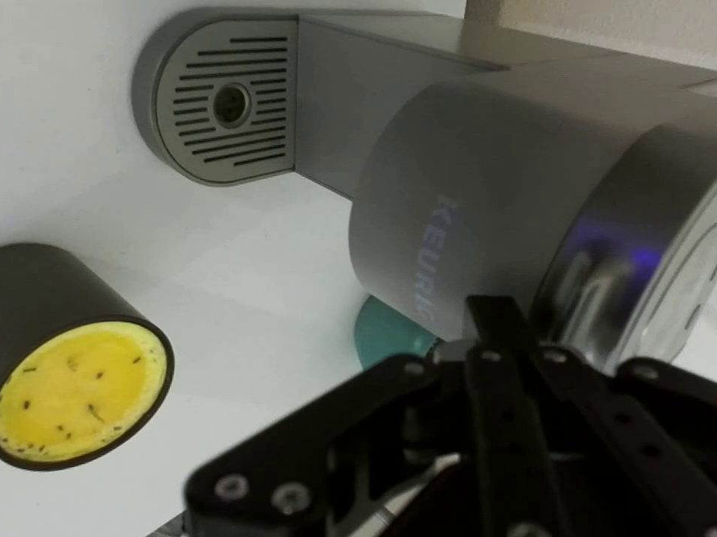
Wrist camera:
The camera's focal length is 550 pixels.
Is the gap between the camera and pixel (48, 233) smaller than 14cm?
nope

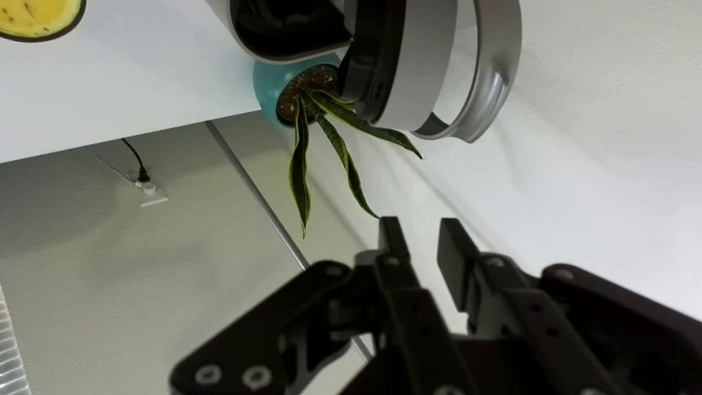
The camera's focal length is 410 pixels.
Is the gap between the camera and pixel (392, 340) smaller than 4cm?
nope

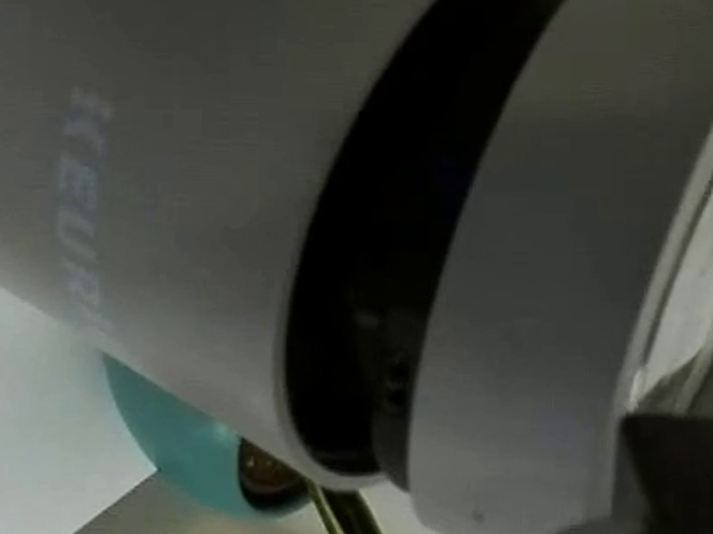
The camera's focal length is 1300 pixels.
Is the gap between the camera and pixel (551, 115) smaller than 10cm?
nope

